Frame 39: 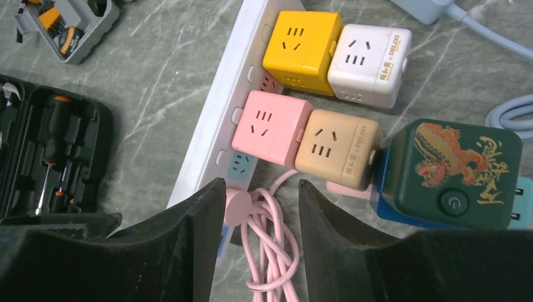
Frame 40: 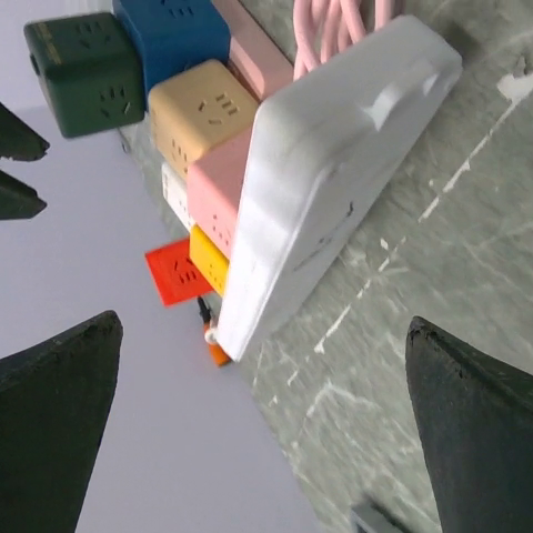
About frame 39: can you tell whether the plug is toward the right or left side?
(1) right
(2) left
(1) right
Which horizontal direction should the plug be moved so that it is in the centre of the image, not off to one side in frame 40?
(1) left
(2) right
(2) right
